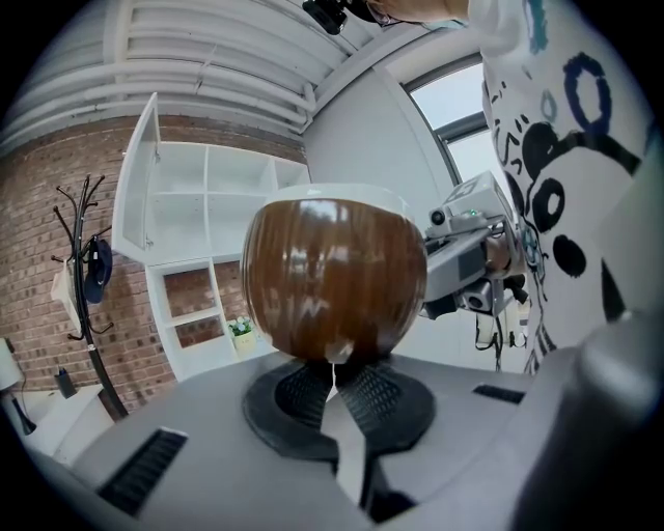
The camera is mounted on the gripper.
(1) what is distance of the surface at [329, 207] to the camera
Solution: 2.6 inches.
(2) Work out how far the surface at [292, 274] is from the camera's viewpoint.
Solution: 2.6 inches.
(3) Camera distance of the surface at [294, 288]?
Solution: 2.7 inches.
(4) What depth would a depth sensor at the camera report for the surface at [381, 373]?
Solution: 2.7 inches.
(5) If I'm looking through this camera, how far away is the surface at [385, 375]?
Solution: 2.6 inches.
